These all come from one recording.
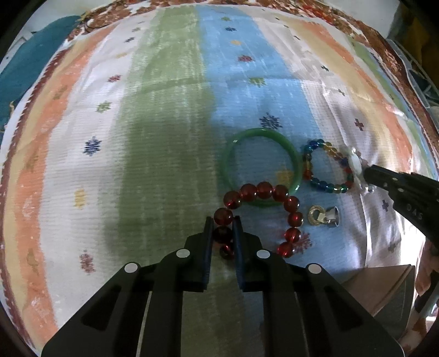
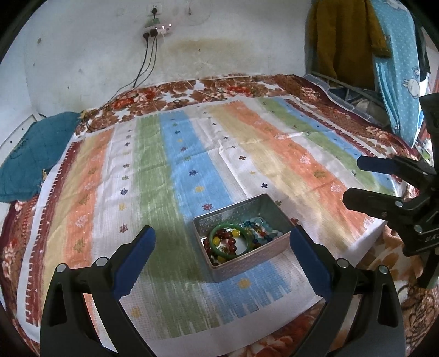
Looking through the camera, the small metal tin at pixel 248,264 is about 233mm away.
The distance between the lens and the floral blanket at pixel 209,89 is 879mm.
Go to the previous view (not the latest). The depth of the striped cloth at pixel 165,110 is 156mm.
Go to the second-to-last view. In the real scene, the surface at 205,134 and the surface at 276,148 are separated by 68mm, point to point.
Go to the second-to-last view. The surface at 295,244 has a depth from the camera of 125mm.
